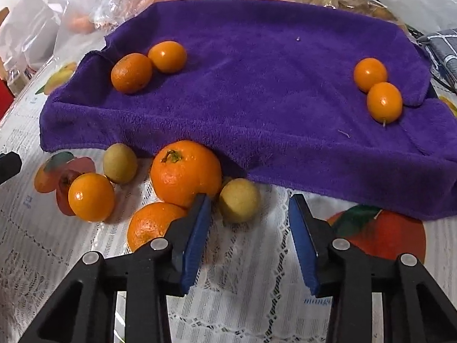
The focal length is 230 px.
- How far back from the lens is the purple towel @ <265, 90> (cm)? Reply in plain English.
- From where the picture was taken, the purple towel @ <265, 90> is about 19.3 centimeters away.
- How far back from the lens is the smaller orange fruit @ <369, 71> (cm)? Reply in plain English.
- From where the picture was taken, the smaller orange fruit @ <369, 71> is about 17.4 centimeters away.
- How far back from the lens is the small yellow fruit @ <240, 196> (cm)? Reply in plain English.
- From where the picture was taken, the small yellow fruit @ <240, 196> is about 12.2 centimeters away.
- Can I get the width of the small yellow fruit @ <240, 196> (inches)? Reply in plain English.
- The true width of the small yellow fruit @ <240, 196> is 0.9 inches.
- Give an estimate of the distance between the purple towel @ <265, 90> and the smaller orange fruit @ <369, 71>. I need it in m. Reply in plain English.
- The straight-line distance between the purple towel @ <265, 90> and the smaller orange fruit @ <369, 71> is 0.092 meters.
